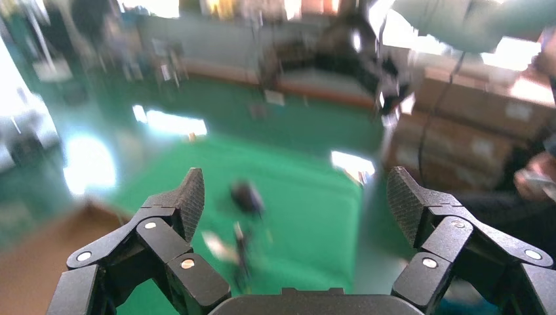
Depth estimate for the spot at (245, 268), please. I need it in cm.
51.3 cm
